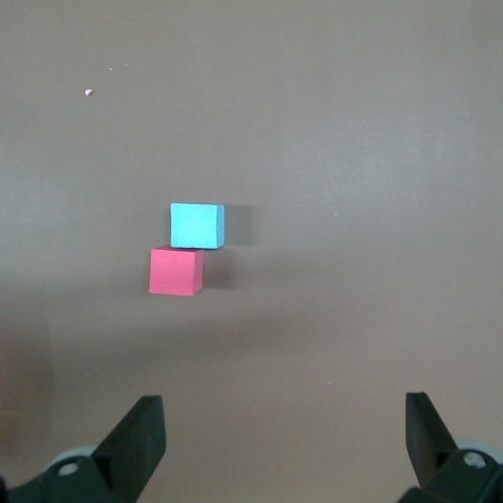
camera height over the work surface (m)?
~0.606 m.
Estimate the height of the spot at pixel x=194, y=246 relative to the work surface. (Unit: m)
~0.057 m.
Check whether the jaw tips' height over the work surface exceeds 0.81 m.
No.
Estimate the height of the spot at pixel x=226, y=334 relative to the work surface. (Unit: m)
~0.000 m.
